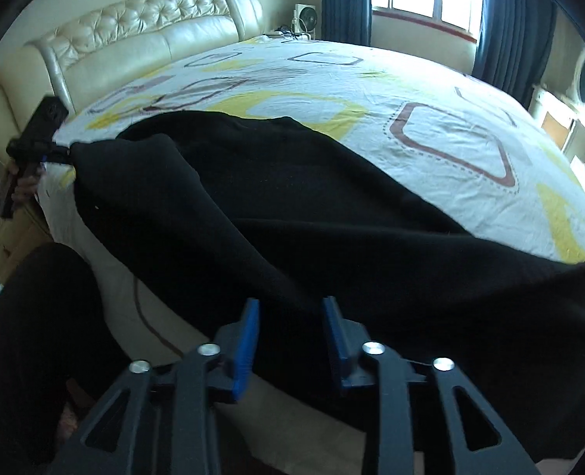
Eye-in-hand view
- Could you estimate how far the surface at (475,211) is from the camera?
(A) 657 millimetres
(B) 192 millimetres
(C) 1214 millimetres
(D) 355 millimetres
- (B) 192 millimetres
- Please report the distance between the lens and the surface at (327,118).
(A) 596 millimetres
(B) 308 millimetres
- (B) 308 millimetres
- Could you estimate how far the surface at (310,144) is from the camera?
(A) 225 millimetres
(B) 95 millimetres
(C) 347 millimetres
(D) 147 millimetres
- (A) 225 millimetres
